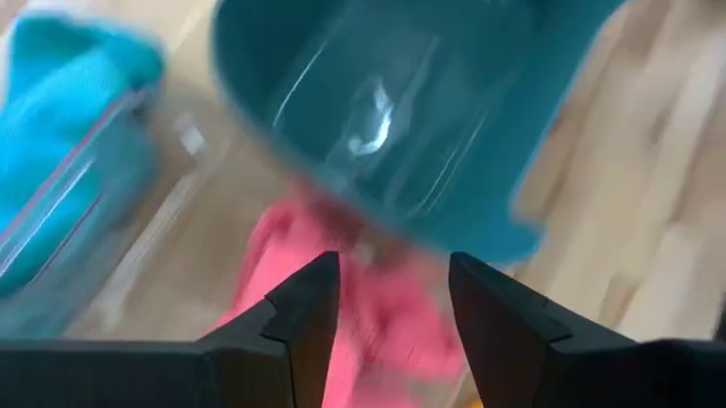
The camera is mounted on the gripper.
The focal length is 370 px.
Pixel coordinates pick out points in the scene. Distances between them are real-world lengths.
Prompt: How far apart, point to point, are the point at (183, 51) and the point at (592, 138)?
Response: 366 mm

Prompt: From the camera, how far is the point at (444, 221)?
Response: 270 mm

Prompt: Of the point at (142, 372) and the point at (593, 62), which one is farther from the camera?
Response: the point at (593, 62)

Prompt: camera to the point at (307, 124) distance pls
Response: 278 mm

Prompt: The point at (592, 138) and the point at (554, 37): which of them is farther from the lens?
Response: the point at (592, 138)

